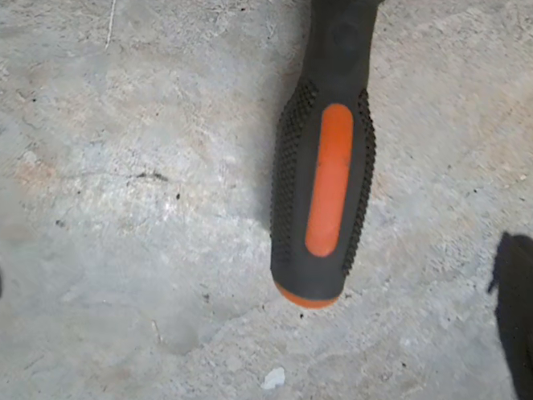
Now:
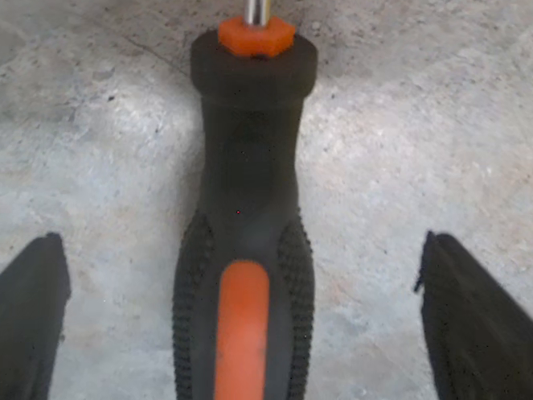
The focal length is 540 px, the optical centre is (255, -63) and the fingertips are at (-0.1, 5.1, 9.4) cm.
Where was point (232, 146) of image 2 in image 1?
[331, 35]
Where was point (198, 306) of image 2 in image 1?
[305, 135]
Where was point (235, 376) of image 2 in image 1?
[328, 184]
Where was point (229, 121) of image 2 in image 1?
[334, 13]
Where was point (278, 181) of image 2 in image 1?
[359, 63]
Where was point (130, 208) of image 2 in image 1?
[242, 94]
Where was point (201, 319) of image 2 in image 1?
[307, 143]
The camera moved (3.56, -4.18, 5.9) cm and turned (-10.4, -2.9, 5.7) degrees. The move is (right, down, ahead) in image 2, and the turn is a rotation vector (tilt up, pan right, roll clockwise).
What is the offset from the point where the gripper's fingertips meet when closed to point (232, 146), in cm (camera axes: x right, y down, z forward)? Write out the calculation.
In image 1: (331, 35)
Lens distortion: small
Without the rotation = (331, 35) rotated by (10.4, 2.9, -5.7) degrees = (362, -73)
Shift in y = -73 − 146 = -219 px
Pixels from centre = -73 − (-63) = -10 px
Depth = (focal length × move down − pixels from centre × move ahead) ÷ shift = (540 × (-4.18) − (-10) × 5.9) ÷ (-219) = (-2257.2 − (-59)) ÷ (-219) = -2198.2 ÷ (-219) = 10.0 cm
Right of the camera ≈ -0.4 cm
Down from the camera ≈ 3.6 cm
Offset = (right, down, depth) − fingertips = (-0.4, 3.6, 10.0) − (-0.1, 5.1, 9.4) = (-0.3, -1.5, 0.6) cm
Between the fingers? maybe
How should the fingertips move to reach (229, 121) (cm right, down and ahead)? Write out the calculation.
In image 1: (334, 13)
Lens distortion: small
Without the rotation = (334, 13) rotated by (10.4, 2.9, -5.7) degrees = (364, -95)
Shift in y = -95 − 121 = -216 px
Pixels from centre = -95 − (-63) = -32 px
Depth = (focal length × move down − pixels from centre × move ahead) ÷ shift = (540 × (-4.18) − (-32) × 5.9) ÷ (-216) = (-2257.2 − (-188.8)) ÷ (-216) = -2068.4 ÷ (-216) = 9.6 cm
Right of the camera ≈ -0.4 cm
Down from the camera ≈ 3.0 cm
Offset = (right, down, depth) − fingertips = (-0.4, 3.0, 9.6) − (-0.1, 5.1, 9.4) = (-0.3, -2.1, 0.2) cm
Between the fingers? maybe
